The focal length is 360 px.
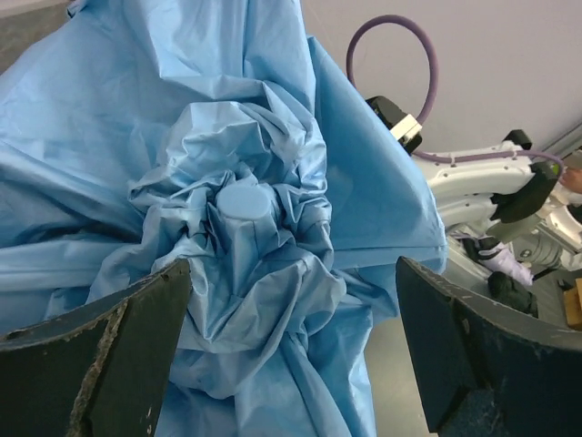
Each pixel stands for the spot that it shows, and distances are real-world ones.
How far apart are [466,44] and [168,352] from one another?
2.352 feet

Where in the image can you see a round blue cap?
[245, 200]

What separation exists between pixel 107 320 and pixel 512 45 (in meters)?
0.750

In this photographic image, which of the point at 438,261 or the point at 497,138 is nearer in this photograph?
the point at 438,261

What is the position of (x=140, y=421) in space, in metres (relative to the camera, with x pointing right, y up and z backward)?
(-0.044, -0.057, -0.100)

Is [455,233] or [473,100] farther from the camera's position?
[455,233]

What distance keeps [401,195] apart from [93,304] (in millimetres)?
178

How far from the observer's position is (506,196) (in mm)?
515

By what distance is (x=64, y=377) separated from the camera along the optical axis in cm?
6.8

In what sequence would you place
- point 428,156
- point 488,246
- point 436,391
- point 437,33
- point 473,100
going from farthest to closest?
point 488,246
point 473,100
point 437,33
point 428,156
point 436,391

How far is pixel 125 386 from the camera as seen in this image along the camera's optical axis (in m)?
0.091

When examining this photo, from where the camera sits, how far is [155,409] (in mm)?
110

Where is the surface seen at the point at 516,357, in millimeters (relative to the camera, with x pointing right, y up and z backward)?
(42, -26, -67)

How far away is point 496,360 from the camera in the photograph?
0.073 m

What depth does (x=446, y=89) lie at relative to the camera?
2.282ft

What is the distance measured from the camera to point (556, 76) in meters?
0.623

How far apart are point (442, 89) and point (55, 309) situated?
28.52 inches

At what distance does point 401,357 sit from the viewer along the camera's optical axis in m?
0.643
